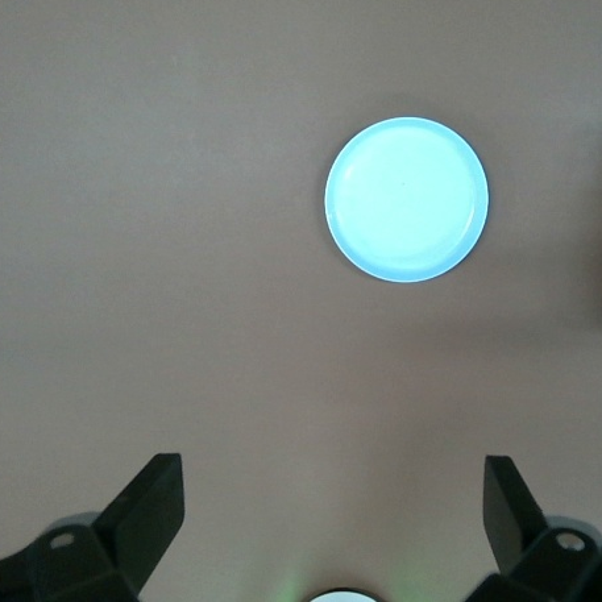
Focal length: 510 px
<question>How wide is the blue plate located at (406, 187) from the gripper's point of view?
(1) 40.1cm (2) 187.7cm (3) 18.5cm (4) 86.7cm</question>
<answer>3</answer>
